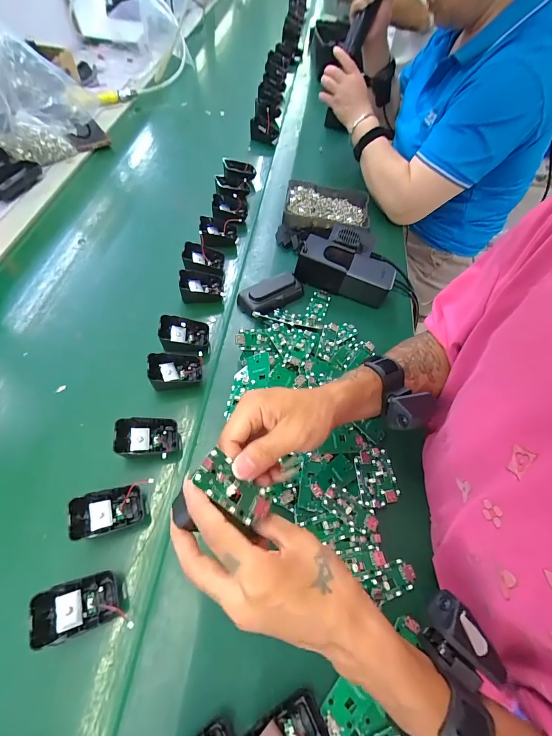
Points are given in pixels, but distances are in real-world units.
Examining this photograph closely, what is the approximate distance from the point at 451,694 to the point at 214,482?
20.6cm

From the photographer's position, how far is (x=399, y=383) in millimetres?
374

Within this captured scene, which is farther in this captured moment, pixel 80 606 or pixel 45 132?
pixel 45 132

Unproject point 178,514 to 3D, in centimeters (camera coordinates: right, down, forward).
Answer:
(-7.4, 11.2, 25.8)

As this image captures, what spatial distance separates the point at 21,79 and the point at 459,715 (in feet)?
3.552

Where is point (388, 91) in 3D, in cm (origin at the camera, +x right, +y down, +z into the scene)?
(26.1, -64.3, 78.9)

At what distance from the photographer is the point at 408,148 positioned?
0.700 meters

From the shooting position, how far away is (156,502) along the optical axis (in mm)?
390

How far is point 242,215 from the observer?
676mm

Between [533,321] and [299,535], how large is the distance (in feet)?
0.790

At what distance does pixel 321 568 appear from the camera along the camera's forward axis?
0.231 meters

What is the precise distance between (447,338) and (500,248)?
0.100m

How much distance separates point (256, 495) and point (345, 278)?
15.67 inches

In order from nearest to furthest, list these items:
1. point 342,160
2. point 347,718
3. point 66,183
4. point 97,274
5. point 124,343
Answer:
point 347,718, point 97,274, point 124,343, point 66,183, point 342,160

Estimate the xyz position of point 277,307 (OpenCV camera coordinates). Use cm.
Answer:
(0.2, -9.6, 54.2)

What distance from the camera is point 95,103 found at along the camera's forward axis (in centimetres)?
85.2

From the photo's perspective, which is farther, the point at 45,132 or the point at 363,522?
the point at 45,132

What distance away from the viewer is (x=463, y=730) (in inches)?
8.34

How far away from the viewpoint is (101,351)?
0.638 metres

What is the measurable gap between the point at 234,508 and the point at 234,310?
35.4 cm

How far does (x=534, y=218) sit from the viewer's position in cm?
29.7

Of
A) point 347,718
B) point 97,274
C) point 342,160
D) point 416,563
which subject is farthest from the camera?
point 342,160
